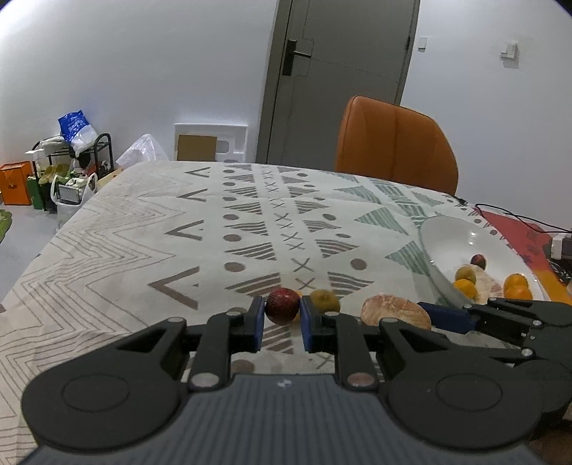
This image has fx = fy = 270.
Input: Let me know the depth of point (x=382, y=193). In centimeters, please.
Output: 43.5 cm
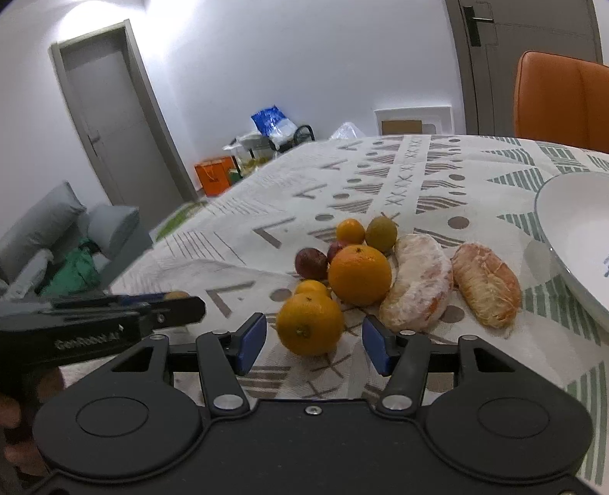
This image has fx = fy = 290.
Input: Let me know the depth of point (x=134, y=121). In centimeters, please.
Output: 206.9 cm
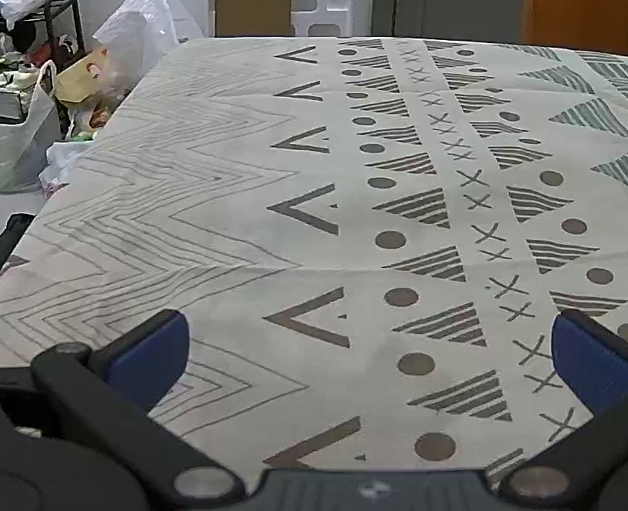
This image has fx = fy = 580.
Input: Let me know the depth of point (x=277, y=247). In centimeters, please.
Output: 33.4 cm
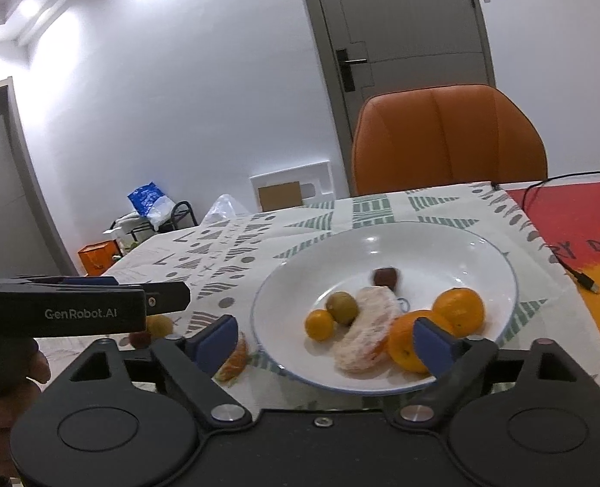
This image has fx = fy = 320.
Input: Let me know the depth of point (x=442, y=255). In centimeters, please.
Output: 27.3 cm
